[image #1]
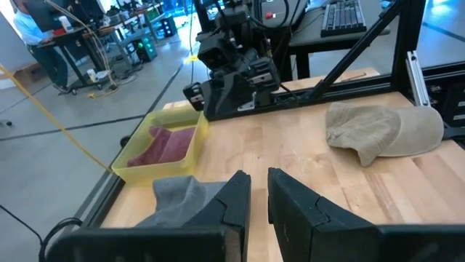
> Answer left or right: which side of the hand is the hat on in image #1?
right
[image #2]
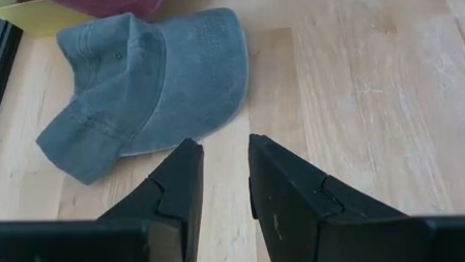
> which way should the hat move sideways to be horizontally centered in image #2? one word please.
right
